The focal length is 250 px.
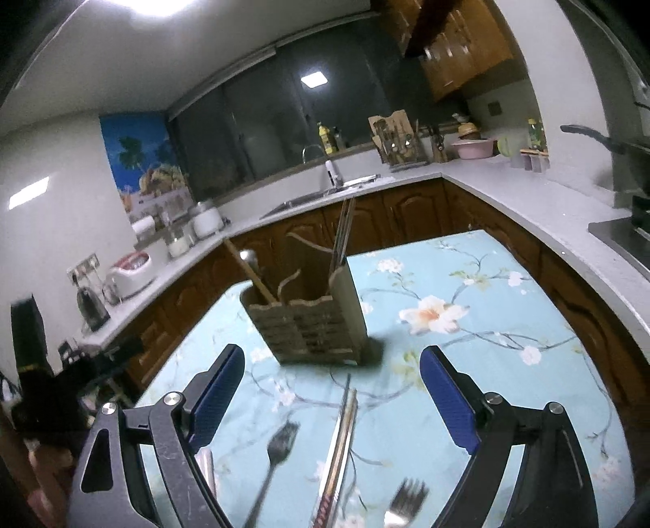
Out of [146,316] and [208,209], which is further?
[208,209]

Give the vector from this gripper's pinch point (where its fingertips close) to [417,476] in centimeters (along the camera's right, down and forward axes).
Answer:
(8.8, 16.3, 5.2)

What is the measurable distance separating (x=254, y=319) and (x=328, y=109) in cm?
206.2

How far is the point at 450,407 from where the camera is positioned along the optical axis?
7.7cm

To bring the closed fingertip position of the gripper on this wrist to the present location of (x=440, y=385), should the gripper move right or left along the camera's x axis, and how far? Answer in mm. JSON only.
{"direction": "right", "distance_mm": 44}

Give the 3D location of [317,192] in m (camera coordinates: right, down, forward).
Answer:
(-0.099, -0.687, 1.924)

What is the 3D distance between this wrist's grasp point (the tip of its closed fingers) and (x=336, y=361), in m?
0.255

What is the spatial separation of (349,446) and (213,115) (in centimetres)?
273.6

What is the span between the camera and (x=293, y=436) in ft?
0.896

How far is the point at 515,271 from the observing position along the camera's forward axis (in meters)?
0.387

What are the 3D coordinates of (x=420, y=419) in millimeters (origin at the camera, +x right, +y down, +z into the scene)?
(105, 163, 241)

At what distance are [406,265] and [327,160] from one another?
148.2 cm

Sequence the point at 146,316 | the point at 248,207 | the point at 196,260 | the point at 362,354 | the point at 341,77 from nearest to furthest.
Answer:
1. the point at 362,354
2. the point at 146,316
3. the point at 196,260
4. the point at 341,77
5. the point at 248,207

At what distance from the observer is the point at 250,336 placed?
510 millimetres

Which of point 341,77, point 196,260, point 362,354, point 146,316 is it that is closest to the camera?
point 362,354

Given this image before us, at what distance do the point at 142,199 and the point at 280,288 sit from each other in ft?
7.168

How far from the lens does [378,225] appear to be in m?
1.451

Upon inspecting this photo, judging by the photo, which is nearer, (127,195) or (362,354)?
(362,354)

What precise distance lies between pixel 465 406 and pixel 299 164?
225.6cm

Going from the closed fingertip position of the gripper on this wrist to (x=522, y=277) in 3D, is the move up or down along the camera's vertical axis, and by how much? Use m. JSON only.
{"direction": "up", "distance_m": 0.037}

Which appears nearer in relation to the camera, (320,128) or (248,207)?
(320,128)

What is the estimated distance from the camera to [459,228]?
1.208 m

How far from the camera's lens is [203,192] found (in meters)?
2.294

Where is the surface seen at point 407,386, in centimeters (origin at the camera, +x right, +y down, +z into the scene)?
(10.1, 13.9, 29.0)

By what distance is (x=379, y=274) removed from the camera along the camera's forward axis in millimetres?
559

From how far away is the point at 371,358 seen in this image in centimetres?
35.6

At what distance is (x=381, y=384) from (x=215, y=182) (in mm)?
2548
